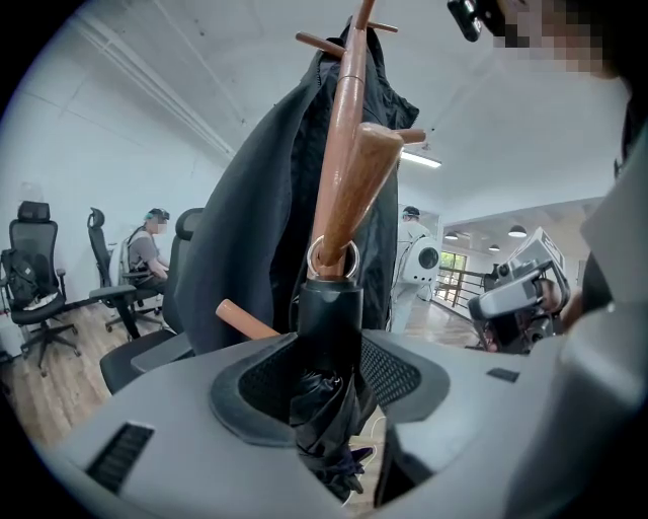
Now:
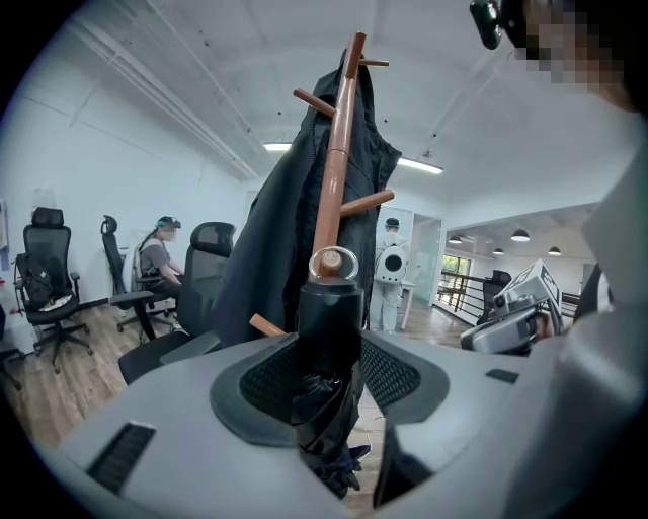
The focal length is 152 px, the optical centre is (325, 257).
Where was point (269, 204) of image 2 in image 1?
[257, 146]
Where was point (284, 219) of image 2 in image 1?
[276, 163]
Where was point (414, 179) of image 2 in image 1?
[412, 173]
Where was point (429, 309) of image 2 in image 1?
[427, 304]
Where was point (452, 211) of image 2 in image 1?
[449, 206]
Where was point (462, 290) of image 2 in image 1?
[459, 285]
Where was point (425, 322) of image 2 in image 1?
[423, 318]
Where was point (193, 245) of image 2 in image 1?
[179, 235]
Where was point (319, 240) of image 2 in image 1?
[330, 176]
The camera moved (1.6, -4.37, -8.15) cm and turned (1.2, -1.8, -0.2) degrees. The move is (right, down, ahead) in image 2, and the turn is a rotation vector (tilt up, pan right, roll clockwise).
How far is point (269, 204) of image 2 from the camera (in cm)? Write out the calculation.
In image 1: (257, 146)
Lens distortion: too large to triangulate
Depth by eye ≈ 24.1 cm
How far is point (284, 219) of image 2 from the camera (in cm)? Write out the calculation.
In image 1: (276, 163)
Lens distortion: too large to triangulate
Depth by eye ≈ 24.1 cm
